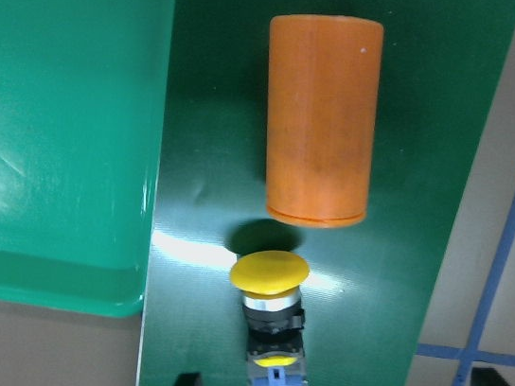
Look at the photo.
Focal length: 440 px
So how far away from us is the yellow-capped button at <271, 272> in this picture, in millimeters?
209 mm, roughly.

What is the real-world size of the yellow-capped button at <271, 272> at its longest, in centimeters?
3.8 cm end to end.

